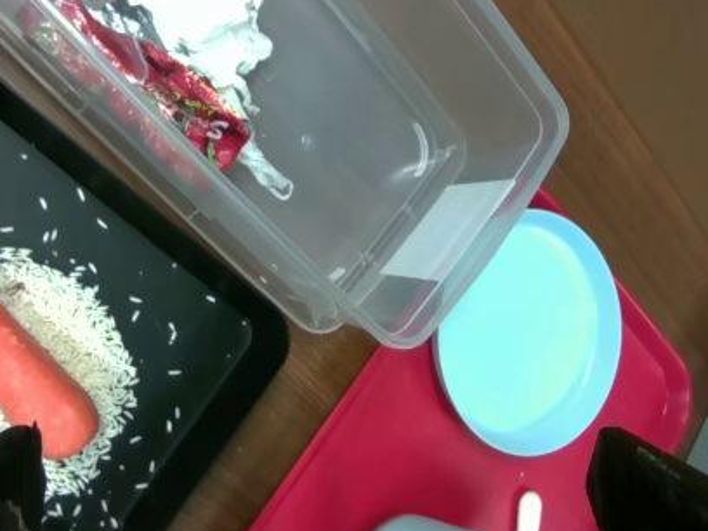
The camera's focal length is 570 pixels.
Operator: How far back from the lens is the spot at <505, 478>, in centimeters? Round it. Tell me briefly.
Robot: Around 44 cm.
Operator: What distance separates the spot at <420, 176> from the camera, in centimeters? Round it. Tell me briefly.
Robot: It's about 41 cm away.
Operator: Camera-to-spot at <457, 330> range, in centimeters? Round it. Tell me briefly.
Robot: Its depth is about 42 cm.
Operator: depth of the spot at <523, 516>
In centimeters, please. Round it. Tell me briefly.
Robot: Around 44 cm.
